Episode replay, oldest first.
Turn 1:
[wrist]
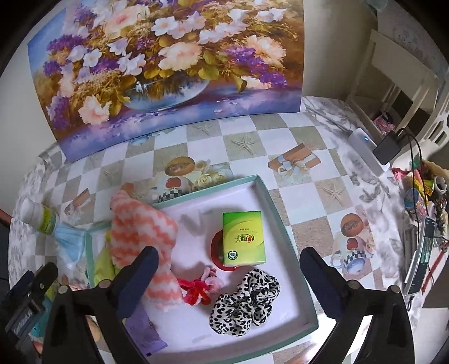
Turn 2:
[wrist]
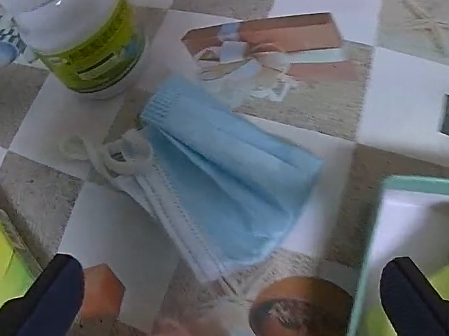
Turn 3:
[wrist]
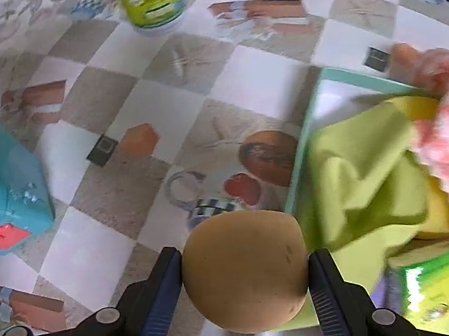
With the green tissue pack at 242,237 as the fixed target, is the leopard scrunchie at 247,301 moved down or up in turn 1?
up

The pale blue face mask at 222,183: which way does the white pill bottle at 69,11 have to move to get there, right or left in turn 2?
right

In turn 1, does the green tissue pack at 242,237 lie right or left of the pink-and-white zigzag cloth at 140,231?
right

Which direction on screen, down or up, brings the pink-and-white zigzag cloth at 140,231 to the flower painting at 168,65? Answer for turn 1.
up

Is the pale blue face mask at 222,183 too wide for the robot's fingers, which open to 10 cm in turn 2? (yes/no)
no

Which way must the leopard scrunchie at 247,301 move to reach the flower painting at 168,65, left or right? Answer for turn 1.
left

